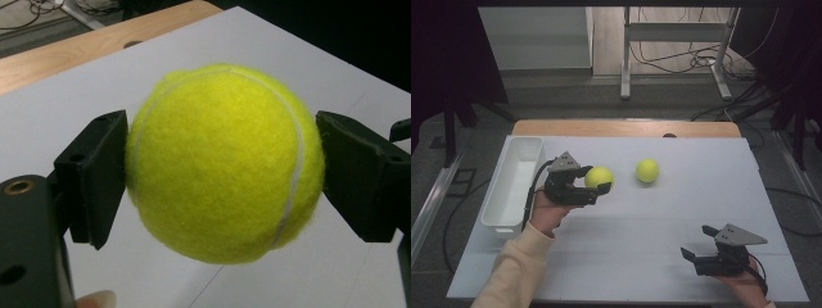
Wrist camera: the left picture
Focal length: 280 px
Prompt: Depth estimate for the tennis ball at pixel [225, 165], please. Answer in inches.
Response: 2.4

Prompt: Depth estimate for the point at [160, 36], please. Answer in inches.
Response: 17.7

Prompt: Depth estimate for the point at [58, 101], please. Answer in inches.
Response: 12.6

Prompt: Depth estimate for the point at [44, 147], please. Answer in inches.
Response: 10.8

Prompt: Depth estimate for the point at [103, 18], please. Answer in inches.
Response: 72.4

Prompt: Depth estimate for the point at [107, 280], please. Answer in inches.
Response: 8.1

Prompt: Which has more distance from the camera: the point at [11, 110] or the point at [157, 57]?
Response: point at [157, 57]

